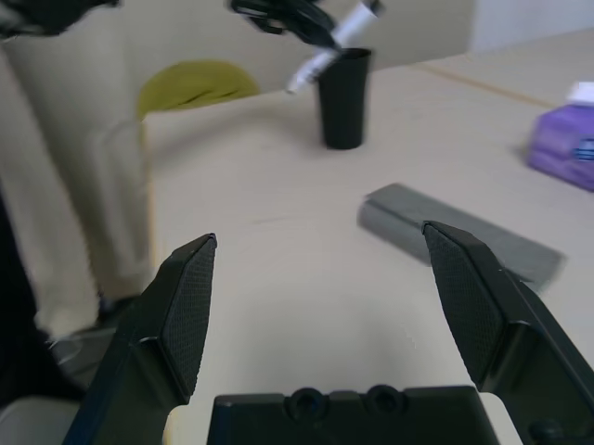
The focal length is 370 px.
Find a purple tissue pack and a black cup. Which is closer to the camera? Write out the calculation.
Purple tissue pack: pixel (561, 146), depth ≈ 37.0 cm
Black cup: pixel (341, 83), depth ≈ 44.8 cm
Compare the depths: 37.0 < 44.8
Closer: purple tissue pack
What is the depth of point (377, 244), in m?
0.33
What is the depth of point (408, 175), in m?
0.43
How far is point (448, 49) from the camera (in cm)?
138.8
